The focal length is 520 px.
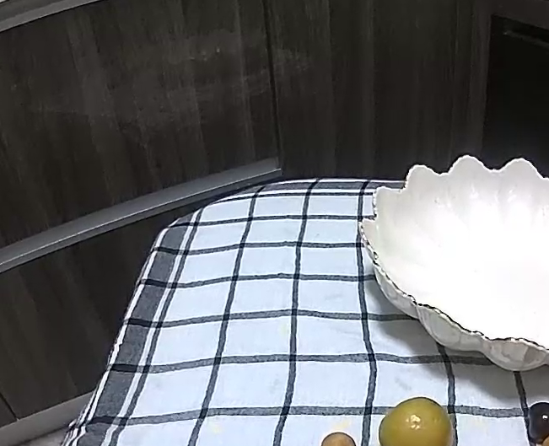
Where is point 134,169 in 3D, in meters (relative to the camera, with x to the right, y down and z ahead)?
(-0.205, -0.085, 0.749)

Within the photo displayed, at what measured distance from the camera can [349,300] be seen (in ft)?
1.51

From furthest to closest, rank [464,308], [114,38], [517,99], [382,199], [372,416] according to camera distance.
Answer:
[517,99]
[114,38]
[382,199]
[464,308]
[372,416]

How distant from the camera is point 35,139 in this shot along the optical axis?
0.66m

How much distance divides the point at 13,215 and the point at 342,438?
59.4 cm

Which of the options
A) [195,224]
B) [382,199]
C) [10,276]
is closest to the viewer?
[382,199]

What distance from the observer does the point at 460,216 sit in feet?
1.72

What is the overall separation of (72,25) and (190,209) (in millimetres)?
341

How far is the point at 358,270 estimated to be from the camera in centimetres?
49.7

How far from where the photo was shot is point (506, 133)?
2.869 ft

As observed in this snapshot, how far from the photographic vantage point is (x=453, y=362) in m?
0.38

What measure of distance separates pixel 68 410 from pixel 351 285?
68.4 cm

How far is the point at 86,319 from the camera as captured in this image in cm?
81.8

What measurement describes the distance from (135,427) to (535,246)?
0.42 metres

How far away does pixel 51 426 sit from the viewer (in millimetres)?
884

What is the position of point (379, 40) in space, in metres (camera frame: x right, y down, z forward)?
(0.166, -0.305, 0.806)

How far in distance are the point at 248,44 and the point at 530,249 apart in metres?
0.48

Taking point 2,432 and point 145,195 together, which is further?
point 2,432

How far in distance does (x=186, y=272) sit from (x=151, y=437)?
0.643 ft

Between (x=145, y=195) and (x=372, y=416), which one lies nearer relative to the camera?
(x=372, y=416)

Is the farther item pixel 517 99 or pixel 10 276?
pixel 517 99

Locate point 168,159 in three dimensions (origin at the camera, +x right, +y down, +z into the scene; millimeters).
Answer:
(-158, -98, 764)

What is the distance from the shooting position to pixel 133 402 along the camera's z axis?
37.6 cm
